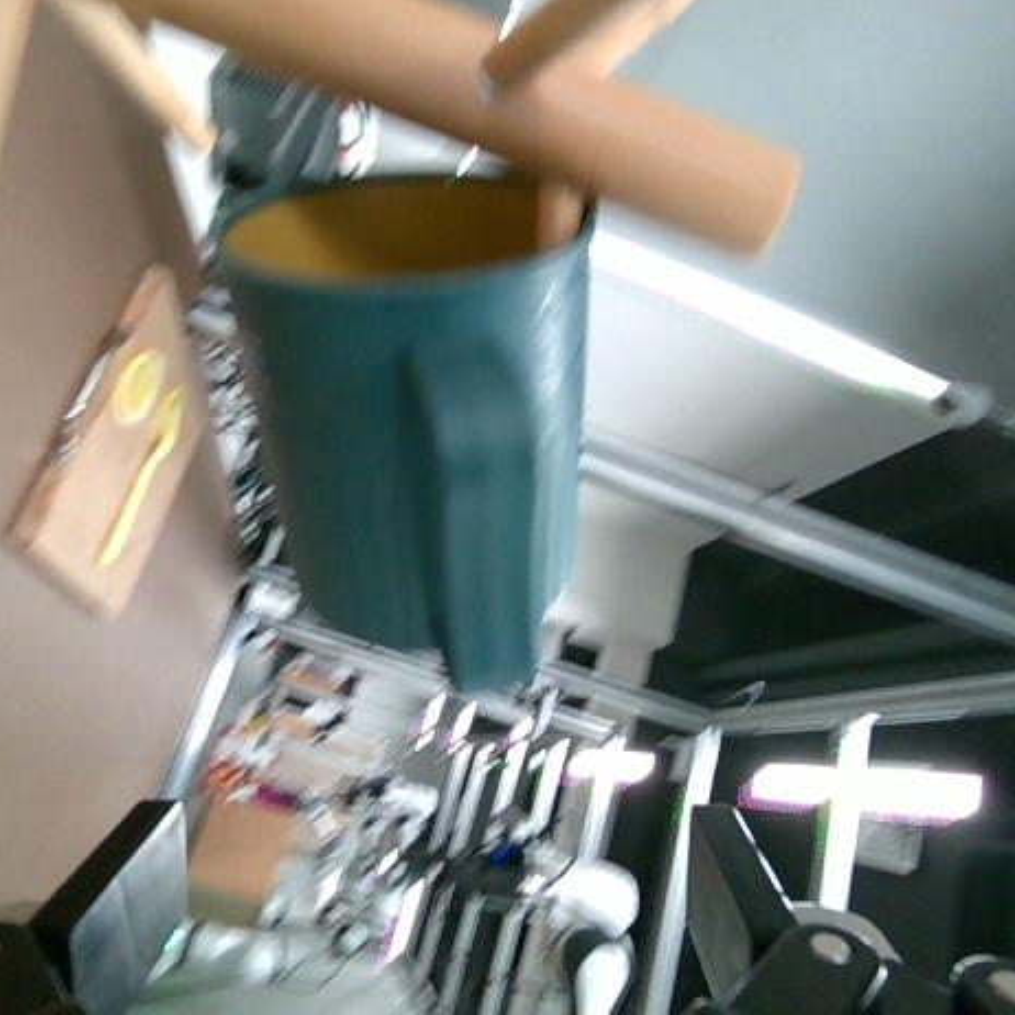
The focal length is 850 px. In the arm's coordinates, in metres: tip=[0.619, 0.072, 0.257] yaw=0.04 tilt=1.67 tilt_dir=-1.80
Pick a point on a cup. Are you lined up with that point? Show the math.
Cup: pixel (411, 422)
Going straight down, the gripper lands: left of the image
Gap right in the image ≈ 0.064 m
Gap up in the image ≈ -0.035 m
Image right, in the arm's axes = (cos(yaw), sin(yaw)) = (cos(0.04), sin(0.04)) = (0.999, 0.040)
Image up, in the arm's axes = (-sin(yaw), cos(yaw)) = (-0.040, 0.999)
Move = gap right × image right + gap up × image up = 0.064 × (0.999, 0.040) + (-0.035) × (-0.040, 0.999) = (0.065, -0.032) m
Target = tip + move = (0.619, 0.072) + (0.065, -0.032) = (0.684, 0.040) m
Distance to move = √(0.065² + (-0.032)²) = 0.072 m
Lined up (within 0.02 m)? 0.072 ≥ 0.02, so no
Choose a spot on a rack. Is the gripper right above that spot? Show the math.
Rack: pixel (449, 58)
Going straight down, the gripper lands: left of the image
Gap right in the image ≈ 0.130 m
Gap up in the image ≈ -0.054 m
Image right, in the arm's axes = (cos(yaw), sin(yaw)) = (cos(0.04), sin(0.04)) = (0.999, 0.040)
Image up, in the arm's axes = (-sin(yaw), cos(yaw)) = (-0.040, 0.999)
Move = gap right × image right + gap up × image up = 0.130 × (0.999, 0.040) + (-0.054) × (-0.040, 0.999) = (0.132, -0.049) m
Target = tip + move = (0.619, 0.072) + (0.132, -0.049) = (0.751, 0.023) m
Distance to move = √(0.132² + (-0.049)²) = 0.141 m
Lined up (within 0.02 m)? 0.141 ≥ 0.02, so no
